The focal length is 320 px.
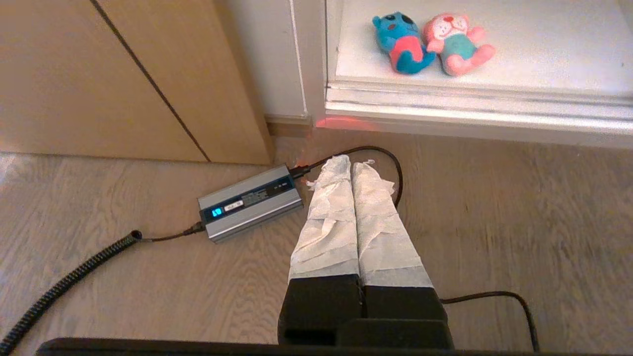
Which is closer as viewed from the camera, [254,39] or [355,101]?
[254,39]

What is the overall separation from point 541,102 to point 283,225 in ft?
2.287

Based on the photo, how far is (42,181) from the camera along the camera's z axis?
83.0cm

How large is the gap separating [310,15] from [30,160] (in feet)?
2.760

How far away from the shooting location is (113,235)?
2.500ft

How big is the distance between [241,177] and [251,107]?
0.831 ft

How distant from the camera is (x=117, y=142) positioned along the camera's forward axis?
2.454 feet

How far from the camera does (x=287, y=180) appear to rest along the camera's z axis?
2.456ft

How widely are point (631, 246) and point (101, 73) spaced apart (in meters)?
1.114

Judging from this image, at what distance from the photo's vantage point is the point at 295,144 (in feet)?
2.777

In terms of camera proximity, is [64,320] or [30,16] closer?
[30,16]

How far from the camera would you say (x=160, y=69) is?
20.51 inches

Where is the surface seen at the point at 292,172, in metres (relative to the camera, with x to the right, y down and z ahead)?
(-0.054, -0.020, 0.787)

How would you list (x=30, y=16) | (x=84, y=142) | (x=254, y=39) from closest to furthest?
1. (x=30, y=16)
2. (x=254, y=39)
3. (x=84, y=142)

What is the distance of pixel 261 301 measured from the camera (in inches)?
26.98

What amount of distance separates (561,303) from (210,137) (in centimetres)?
81.7

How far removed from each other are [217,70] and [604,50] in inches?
38.26

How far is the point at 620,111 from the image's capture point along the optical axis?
2.505ft

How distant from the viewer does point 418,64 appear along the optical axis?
0.781 m

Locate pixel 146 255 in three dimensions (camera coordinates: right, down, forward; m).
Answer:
(-0.387, 0.173, 0.738)

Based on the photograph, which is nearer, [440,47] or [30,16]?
[30,16]

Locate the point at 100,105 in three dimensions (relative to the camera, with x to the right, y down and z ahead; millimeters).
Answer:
(-412, -144, 618)

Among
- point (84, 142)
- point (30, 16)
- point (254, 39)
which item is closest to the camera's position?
point (30, 16)
